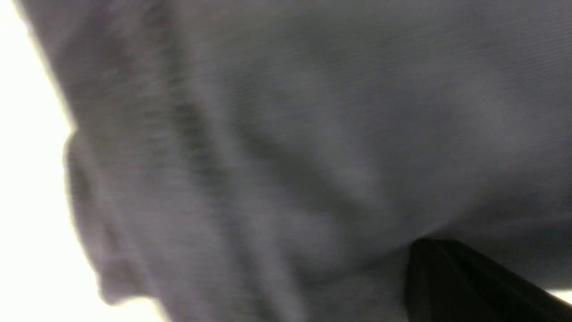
point (478, 112) depth value (cm): 10
point (349, 252) distance from lens (cm): 11
range point (447, 73) to point (349, 252) (cm): 5
